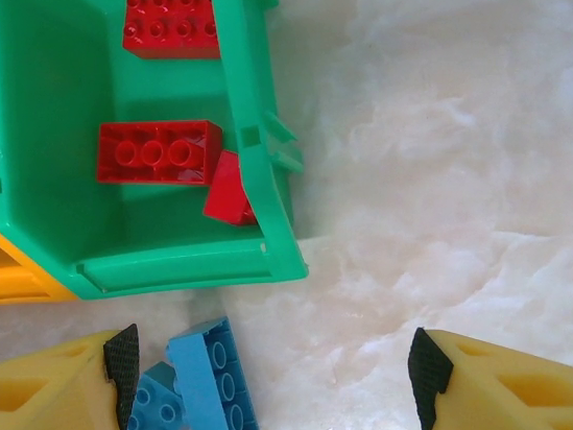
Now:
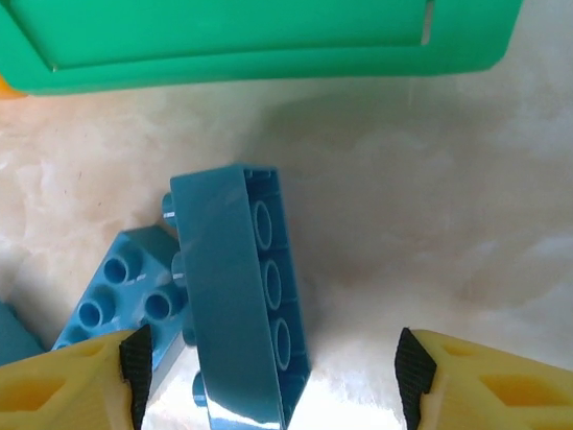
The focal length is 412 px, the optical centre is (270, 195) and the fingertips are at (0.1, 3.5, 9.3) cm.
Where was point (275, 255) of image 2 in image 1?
[229, 368]
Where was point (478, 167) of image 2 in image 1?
[327, 308]
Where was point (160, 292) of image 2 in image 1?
[167, 405]
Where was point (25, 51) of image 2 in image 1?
[90, 286]
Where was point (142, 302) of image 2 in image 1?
[159, 412]
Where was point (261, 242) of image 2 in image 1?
[217, 365]
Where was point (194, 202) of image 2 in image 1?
[180, 353]
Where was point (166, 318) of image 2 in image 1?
[173, 418]
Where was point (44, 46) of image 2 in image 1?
[99, 283]
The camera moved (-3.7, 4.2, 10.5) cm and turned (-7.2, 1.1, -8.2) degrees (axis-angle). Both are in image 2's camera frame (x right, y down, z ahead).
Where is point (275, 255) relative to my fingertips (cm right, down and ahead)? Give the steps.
Match in image 1: (229, 368)
Lens distortion: small
Without the rotation = (229, 368) rotated by (7.2, -1.1, 8.2) degrees = (203, 303)
Disparity in x = 203 - 275 = -72 px
Pixels from centre = 203 - 270 = -67 px
Depth = (focal length × move right - pixels from centre × move ahead) / disparity = (412 × (-3.7) - (-67) × 10.5) / (-72) = (-1524.4 - (-703.5)) / (-72) = -820.9 / (-72) = 11.4 cm
Right of the camera = (x - centre x) × depth / focal length = (275 - 270) × 11.4 / 412 = 0.1 cm
Down from the camera = (y - centre y) × depth / focal length = (255 - 195) × 11.4 / 412 = 1.7 cm
Offset = (right, down, depth) - fingertips = (0.1, 1.7, 11.4) - (0.1, 3.5, 9.3) = (0.0, -1.8, 2.1) cm
Between the fingers? no
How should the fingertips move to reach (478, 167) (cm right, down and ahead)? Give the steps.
Match in image 1: (327, 308)
Lens distortion: small
Without the rotation = (327, 308) rotated by (7.2, -1.1, 8.2) degrees = (305, 260)
Disparity in x = 305 - 478 = -173 px
Pixels from centre = 305 - 270 = 35 px
Depth = (focal length × move right - pixels from centre × move ahead) / disparity = (412 × (-3.7) - 35 × 10.5) / (-173) = (-1524.4 - 367.5) / (-173) = -1891.9 / (-173) = 10.9 cm
Right of the camera = (x - centre x) × depth / focal length = (478 - 270) × 10.9 / 412 = 5.5 cm
Down from the camera = (y - centre y) × depth / focal length = (167 - 195) × 10.9 / 412 = -0.7 cm
Offset = (right, down, depth) - fingertips = (5.5, -0.7, 10.9) - (0.1, 3.5, 9.3) = (5.4, -4.2, 1.6) cm
Between the fingers? no
